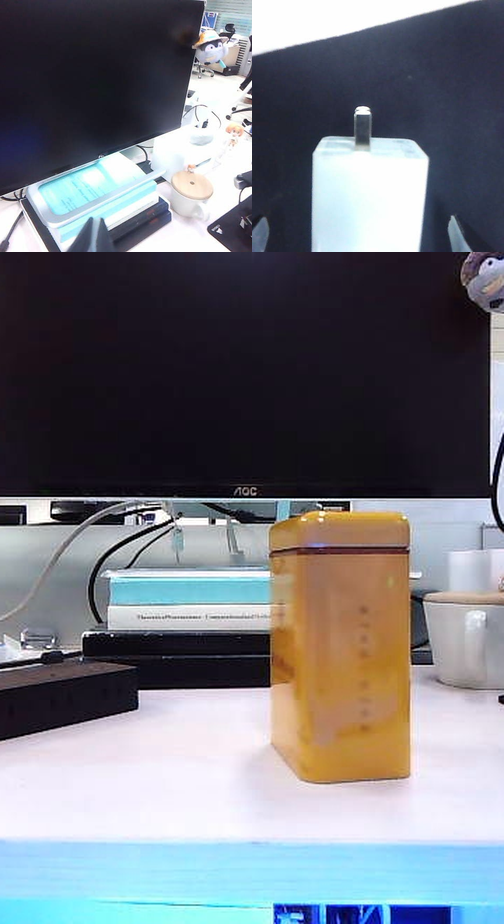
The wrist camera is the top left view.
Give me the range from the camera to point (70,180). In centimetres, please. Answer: Point (70,180) sits about 55.3 cm away.
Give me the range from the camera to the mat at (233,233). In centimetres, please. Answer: The mat at (233,233) sits about 57.5 cm away.
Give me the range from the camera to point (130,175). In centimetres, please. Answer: Point (130,175) sits about 58.4 cm away.
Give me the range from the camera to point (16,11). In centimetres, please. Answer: Point (16,11) sits about 30.2 cm away.
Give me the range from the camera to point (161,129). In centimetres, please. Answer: Point (161,129) sits about 60.6 cm away.
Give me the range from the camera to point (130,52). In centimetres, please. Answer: Point (130,52) sits about 44.2 cm away.
